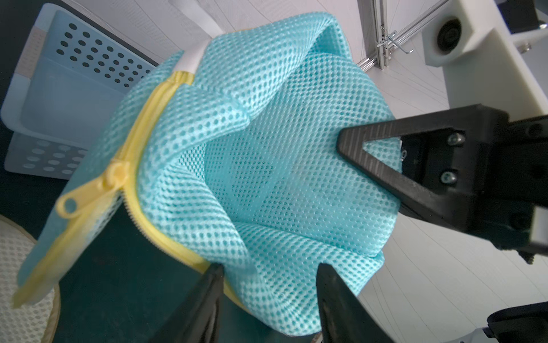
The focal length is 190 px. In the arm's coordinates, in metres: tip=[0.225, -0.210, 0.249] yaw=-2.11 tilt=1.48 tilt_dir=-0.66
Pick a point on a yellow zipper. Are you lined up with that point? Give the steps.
Yellow zipper: pixel (118, 174)
Spot straight below the gripper: below the image
Gap right in the image ~ -0.076 m
Gap up in the image ~ 0.010 m
Image right, in the arm's axes = (cos(yaw), sin(yaw)) = (cos(-2.11), sin(-2.11)) = (-0.513, -0.858)
Image up, in the arm's axes = (-sin(yaw), cos(yaw)) = (0.858, -0.513)
Move = gap right * image right + gap up * image up = -0.076 * (-0.513, -0.858) + 0.010 * (0.858, -0.513) = (0.048, 0.060) m
Target = tip + move = (0.225, -0.210) + (0.048, 0.060) = (0.273, -0.150) m
Distance to move = sqrt(0.048**2 + 0.060**2) = 0.077 m
Lined up (within 0.02 m)? 0.077 >= 0.02, so no
